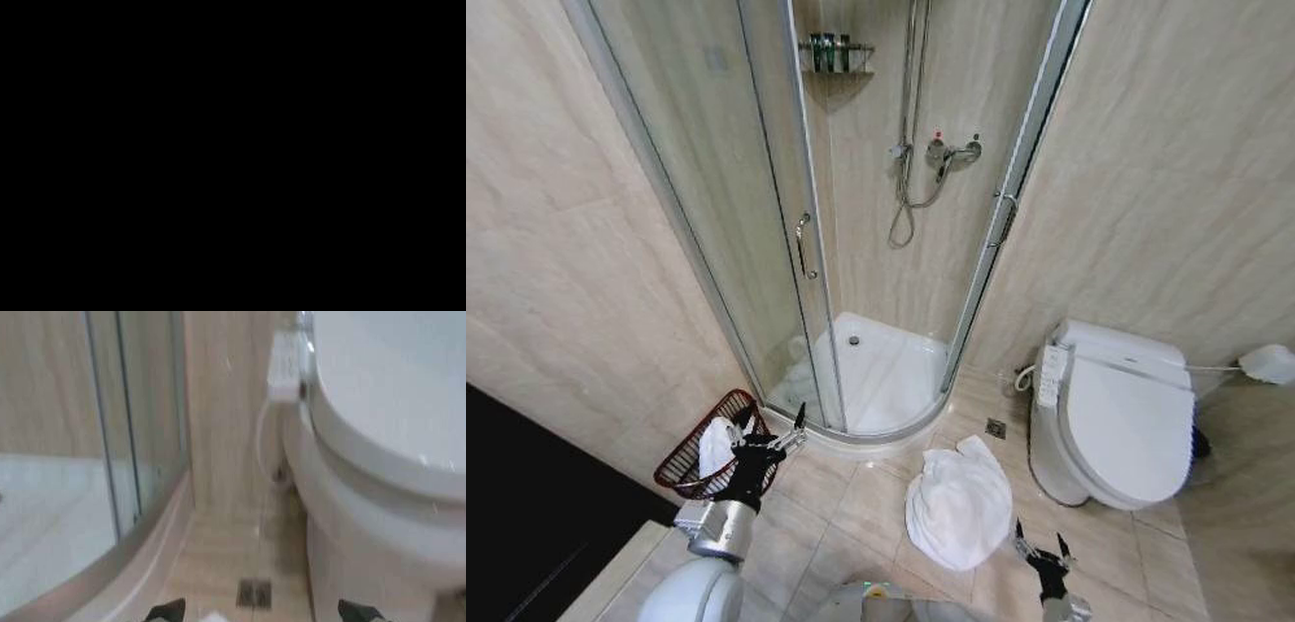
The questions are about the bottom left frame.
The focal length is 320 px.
Looking at the floor drain @ 254,593, how wide is it?
98 mm

Depth reading at the floor drain @ 254,593?
918 mm

